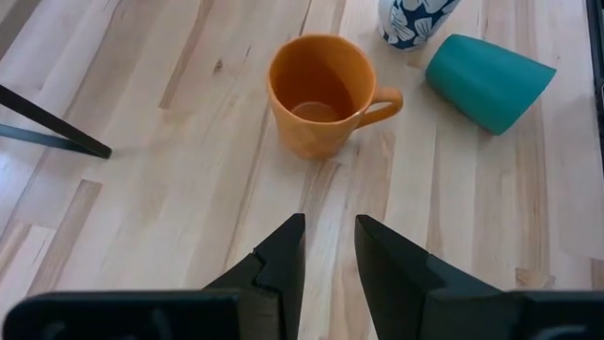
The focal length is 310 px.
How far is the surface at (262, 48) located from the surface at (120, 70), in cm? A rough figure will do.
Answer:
16 cm
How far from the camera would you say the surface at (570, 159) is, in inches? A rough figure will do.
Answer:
13 in
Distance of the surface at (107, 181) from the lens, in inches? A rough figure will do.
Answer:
12 in
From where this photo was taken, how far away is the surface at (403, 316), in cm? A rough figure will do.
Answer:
7 cm
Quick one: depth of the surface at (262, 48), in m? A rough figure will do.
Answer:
0.37 m
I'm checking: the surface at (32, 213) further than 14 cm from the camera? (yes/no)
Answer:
Yes
